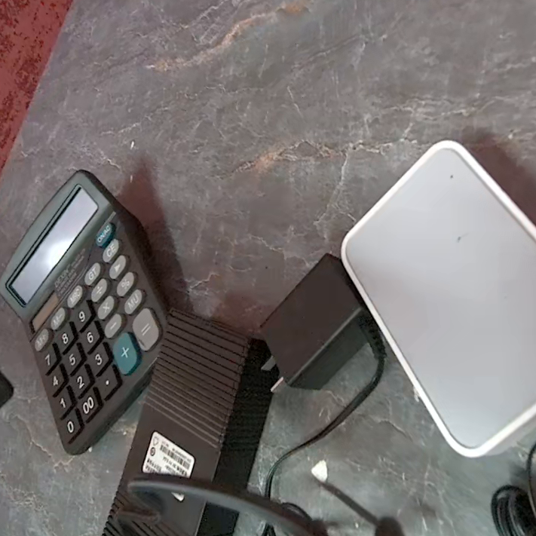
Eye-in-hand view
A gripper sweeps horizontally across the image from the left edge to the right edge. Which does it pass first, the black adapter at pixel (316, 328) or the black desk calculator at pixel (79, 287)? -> The black desk calculator.
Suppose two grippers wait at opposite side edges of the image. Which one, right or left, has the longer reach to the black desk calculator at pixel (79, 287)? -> Right.
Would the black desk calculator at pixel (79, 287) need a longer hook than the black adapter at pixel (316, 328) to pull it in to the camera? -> Yes.
